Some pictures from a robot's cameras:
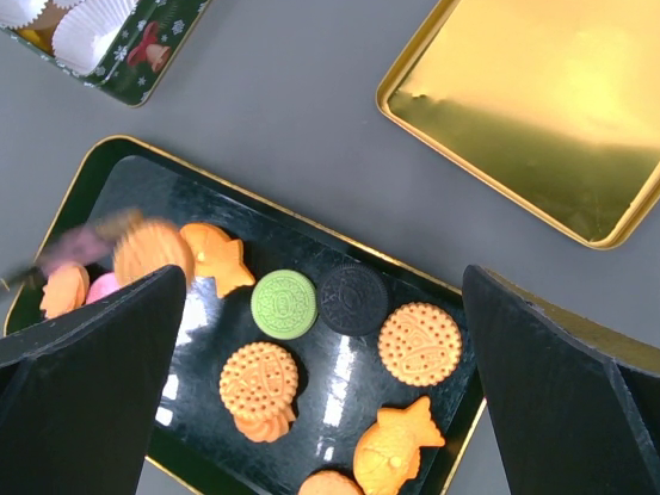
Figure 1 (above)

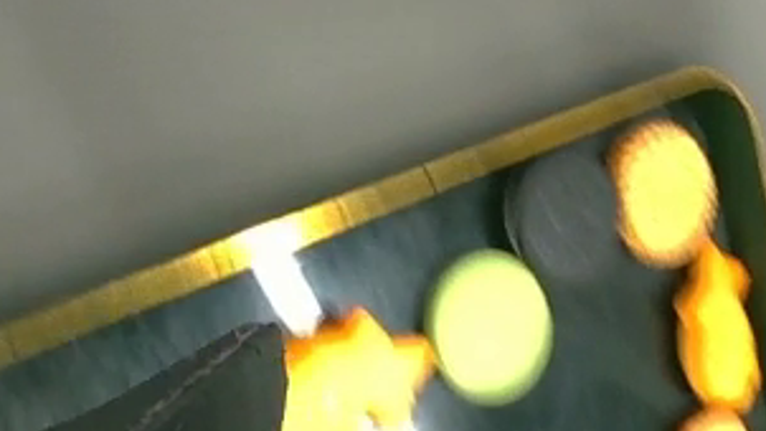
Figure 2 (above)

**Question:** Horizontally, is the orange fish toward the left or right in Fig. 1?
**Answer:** left

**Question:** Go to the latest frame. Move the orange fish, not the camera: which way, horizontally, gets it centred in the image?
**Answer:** left

